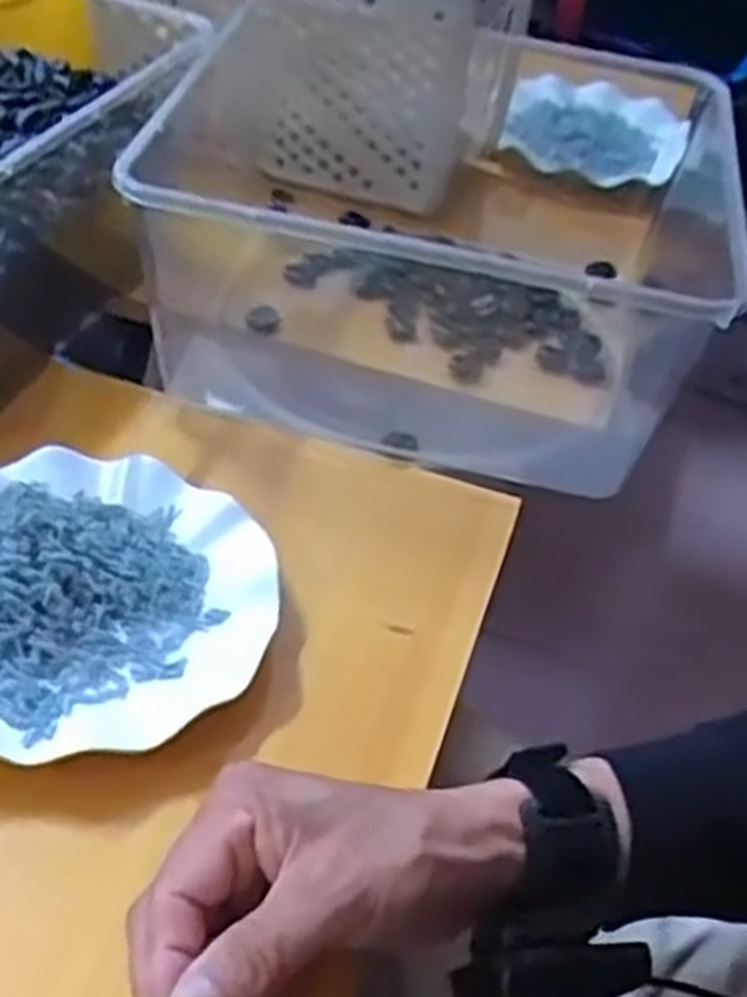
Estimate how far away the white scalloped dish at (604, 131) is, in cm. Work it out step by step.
Edge pixels: (506, 110), (684, 156)
True size ≈ 15.2 cm
Size in pixels = √((684 - 506)² + (156 - 110)²) = 184 px
Focal length ≈ 1130 px
Depth = focal length × true size / size in pixels = 1130 × 15.2 / 184 = 93.3 cm
